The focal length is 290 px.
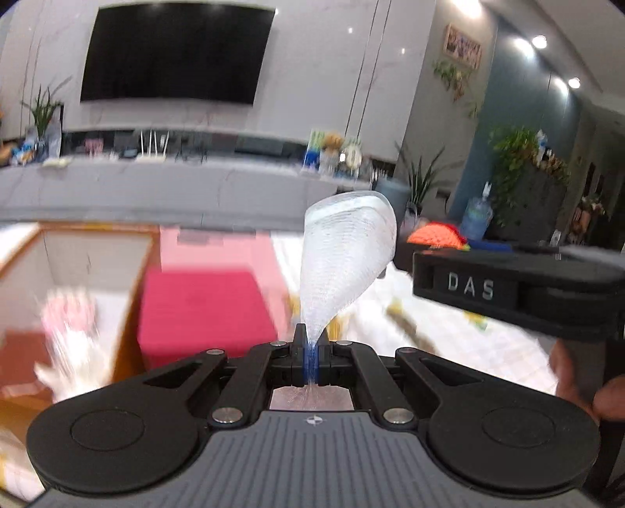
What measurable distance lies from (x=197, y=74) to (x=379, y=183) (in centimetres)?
134.7

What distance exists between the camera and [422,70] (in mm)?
1794

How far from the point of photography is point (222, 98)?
1517mm

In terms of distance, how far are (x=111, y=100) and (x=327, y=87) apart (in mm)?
1473

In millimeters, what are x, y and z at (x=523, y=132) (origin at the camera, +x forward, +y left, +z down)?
(2118, -2068, -1273)

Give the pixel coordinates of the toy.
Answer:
(434, 237)

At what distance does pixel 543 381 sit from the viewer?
0.416 metres

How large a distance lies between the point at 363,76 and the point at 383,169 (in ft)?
2.461

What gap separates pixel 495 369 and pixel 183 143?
198.0 centimetres

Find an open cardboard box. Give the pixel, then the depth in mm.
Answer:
(78, 250), 329 mm

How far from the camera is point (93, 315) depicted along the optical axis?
322 mm

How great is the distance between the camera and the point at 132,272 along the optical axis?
0.374 metres

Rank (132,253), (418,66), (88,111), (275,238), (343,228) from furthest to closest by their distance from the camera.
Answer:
(418,66)
(88,111)
(275,238)
(132,253)
(343,228)

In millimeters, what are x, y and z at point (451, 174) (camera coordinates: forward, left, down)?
(2362, -1257, -793)

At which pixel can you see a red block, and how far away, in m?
[203,309], 0.263 m

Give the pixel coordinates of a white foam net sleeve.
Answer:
(348, 250)

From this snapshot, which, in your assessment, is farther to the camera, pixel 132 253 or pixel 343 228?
pixel 132 253

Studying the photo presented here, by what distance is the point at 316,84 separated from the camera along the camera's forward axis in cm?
170.5

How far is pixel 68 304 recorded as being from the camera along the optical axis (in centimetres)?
30.1

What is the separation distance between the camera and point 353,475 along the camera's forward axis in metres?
0.044

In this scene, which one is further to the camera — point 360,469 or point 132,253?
point 132,253
